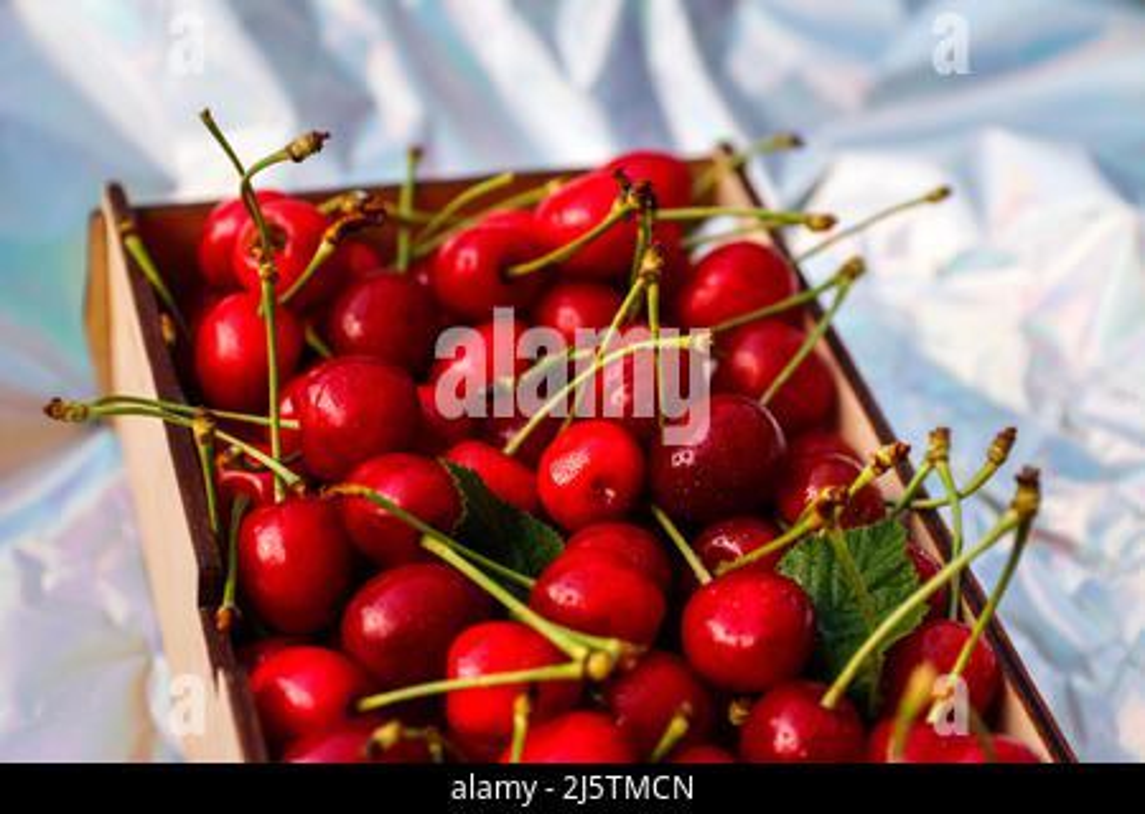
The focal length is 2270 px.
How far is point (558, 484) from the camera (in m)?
0.39
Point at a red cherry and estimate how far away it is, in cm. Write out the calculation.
Location: (408, 621)
Edge pixels: (352, 657), (469, 583)
Size in pixels = sqrt((469 - 352)^2 + (657 - 583)^2) = 138 px
Real size: about 2.2 cm
Depth = focal length * real size / size in pixels = 2270 * 2.2 / 138 = 36.2 cm
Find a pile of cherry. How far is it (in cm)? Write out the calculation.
Location: (609, 487)
Edge pixels: (136, 258), (1029, 754)
Size in pixels = sqrt((1029 - 136)^2 + (754 - 258)^2) = 1022 px
Real size: about 17.5 cm
Depth = focal length * real size / size in pixels = 2270 * 17.5 / 1022 = 38.9 cm
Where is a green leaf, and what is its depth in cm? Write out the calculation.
Location: (846, 601)
Edge pixels: (856, 530), (858, 698)
Size in pixels = sqrt((858 - 856)^2 + (698 - 530)^2) = 168 px
Real size: about 2.8 cm
Depth = focal length * real size / size in pixels = 2270 * 2.8 / 168 = 37.8 cm
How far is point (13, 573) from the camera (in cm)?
49.0
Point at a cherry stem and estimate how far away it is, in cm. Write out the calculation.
Location: (940, 581)
Edge pixels: (823, 698), (1036, 487)
Size in pixels = sqrt((1036 - 823)^2 + (698 - 487)^2) = 300 px
Real size: about 4.2 cm
Depth = focal length * real size / size in pixels = 2270 * 4.2 / 300 = 31.8 cm
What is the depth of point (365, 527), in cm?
38.2
